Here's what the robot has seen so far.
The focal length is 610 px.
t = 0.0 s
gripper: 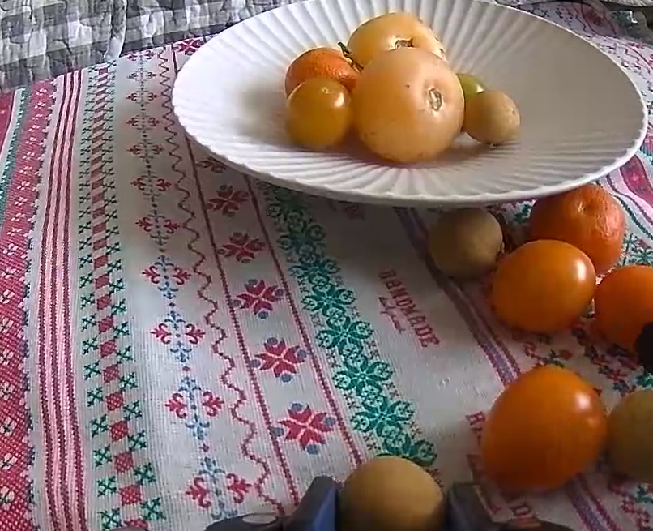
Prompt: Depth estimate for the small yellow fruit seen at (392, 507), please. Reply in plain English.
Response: It's about 13.2cm away.

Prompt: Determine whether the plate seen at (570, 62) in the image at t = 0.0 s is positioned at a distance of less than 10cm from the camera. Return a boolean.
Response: false

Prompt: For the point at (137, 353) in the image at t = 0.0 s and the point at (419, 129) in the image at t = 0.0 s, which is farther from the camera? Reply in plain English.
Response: The point at (419, 129) in the image at t = 0.0 s.

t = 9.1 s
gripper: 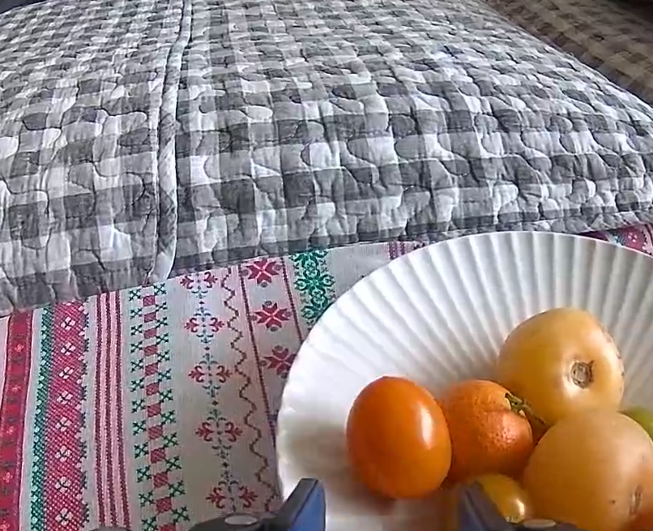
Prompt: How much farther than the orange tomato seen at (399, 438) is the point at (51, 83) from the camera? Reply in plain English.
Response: The point at (51, 83) sits 18.0cm further back.

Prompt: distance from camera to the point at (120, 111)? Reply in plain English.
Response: 31.5cm, roughly.

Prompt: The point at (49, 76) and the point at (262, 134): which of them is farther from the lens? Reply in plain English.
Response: The point at (49, 76), by depth.

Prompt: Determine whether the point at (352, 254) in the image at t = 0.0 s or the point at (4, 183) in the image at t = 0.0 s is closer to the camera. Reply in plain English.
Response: The point at (352, 254) in the image at t = 0.0 s is nearer.

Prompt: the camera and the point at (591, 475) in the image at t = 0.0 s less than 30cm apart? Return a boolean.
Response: true

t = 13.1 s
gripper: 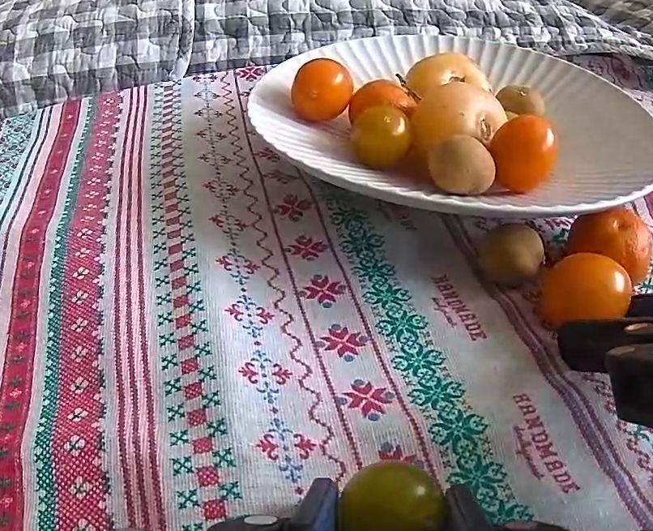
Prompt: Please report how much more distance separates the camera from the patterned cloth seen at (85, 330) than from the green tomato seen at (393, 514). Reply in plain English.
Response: 8.7cm farther.

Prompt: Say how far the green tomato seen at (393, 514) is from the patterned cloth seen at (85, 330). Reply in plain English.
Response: Best guess: 14.4cm.

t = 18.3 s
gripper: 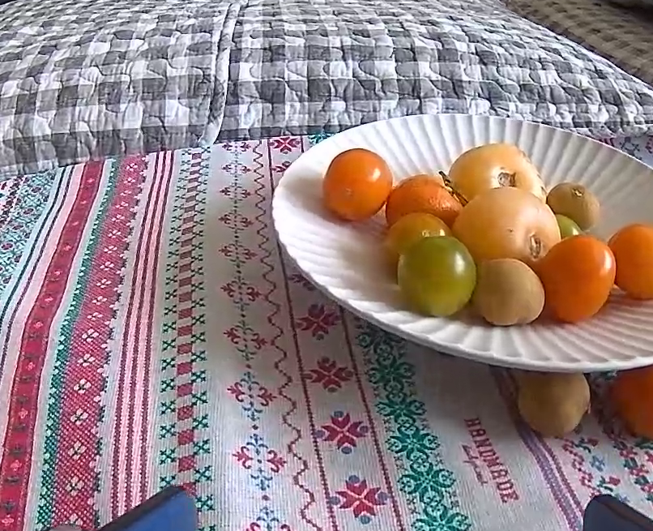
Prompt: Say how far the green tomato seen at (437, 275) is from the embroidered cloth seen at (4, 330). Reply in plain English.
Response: Straight line: 19.3cm.

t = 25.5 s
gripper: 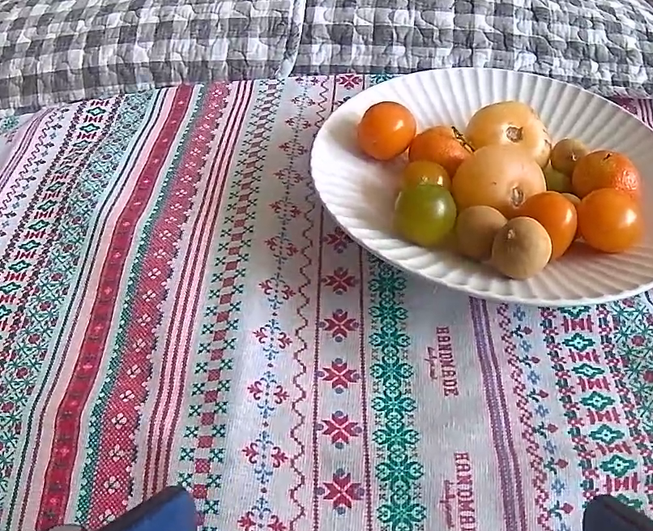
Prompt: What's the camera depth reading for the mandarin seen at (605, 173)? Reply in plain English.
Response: Estimated at 29.2cm.

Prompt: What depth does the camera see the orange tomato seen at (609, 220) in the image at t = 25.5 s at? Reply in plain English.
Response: Looks like 27.1cm.

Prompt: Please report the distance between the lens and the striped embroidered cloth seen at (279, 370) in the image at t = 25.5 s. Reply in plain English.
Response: Maybe 26.8cm.

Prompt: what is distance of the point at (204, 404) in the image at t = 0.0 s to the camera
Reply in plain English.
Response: About 18.2cm from the camera.

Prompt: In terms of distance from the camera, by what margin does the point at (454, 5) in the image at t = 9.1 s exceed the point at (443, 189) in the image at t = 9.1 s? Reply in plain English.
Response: Around 26.0cm deeper.

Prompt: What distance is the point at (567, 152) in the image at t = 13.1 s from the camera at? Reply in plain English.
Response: The point at (567, 152) in the image at t = 13.1 s sits about 30.2cm away.

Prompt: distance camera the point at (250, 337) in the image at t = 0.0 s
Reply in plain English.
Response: Roughly 20.5cm.

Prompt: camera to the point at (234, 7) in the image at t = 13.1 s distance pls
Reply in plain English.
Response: Its depth is about 41.9cm.

